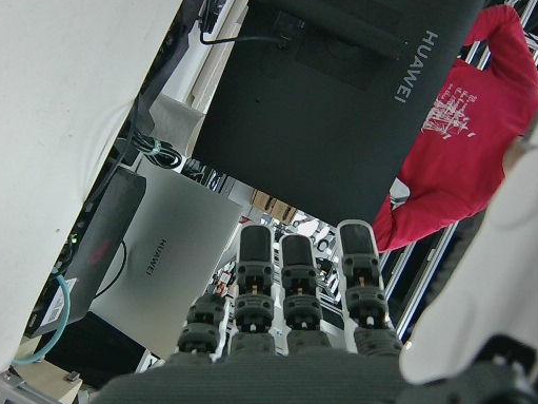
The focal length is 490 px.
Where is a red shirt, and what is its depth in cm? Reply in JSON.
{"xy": [455, 138], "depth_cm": 127.0}
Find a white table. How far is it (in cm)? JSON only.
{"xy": [14, 138], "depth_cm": 37.4}
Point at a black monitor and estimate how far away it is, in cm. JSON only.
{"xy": [339, 76], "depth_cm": 71.5}
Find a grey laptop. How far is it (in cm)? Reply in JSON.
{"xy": [165, 255], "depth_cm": 87.0}
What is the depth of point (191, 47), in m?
0.867
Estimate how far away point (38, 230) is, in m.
0.479
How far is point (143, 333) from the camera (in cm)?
86.6
